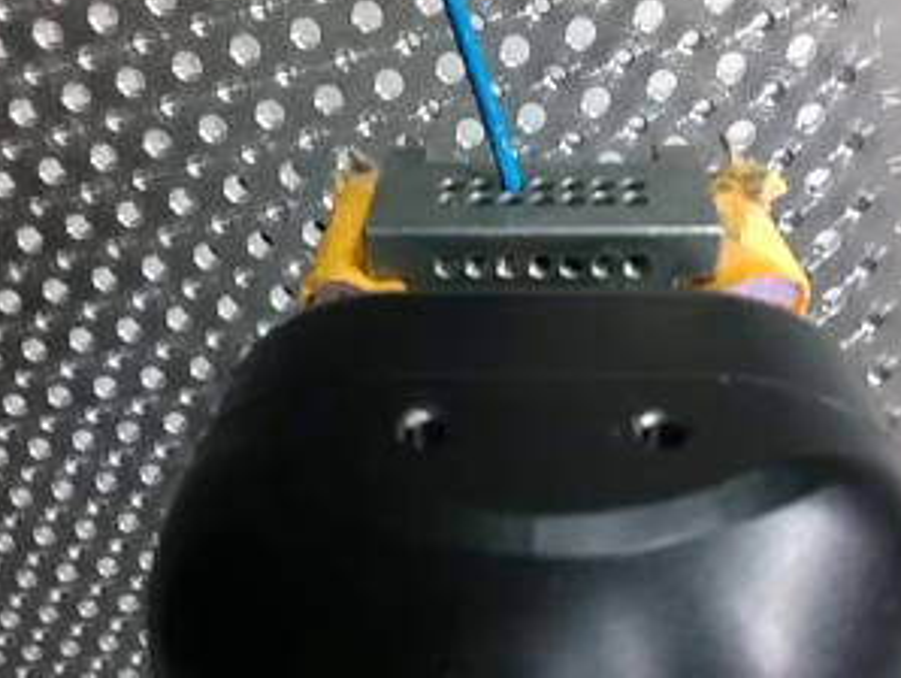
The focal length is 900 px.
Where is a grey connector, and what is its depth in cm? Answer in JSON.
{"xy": [536, 249], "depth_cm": 11.9}
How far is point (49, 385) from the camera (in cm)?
34.5
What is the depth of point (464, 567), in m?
0.069
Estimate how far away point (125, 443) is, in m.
0.353
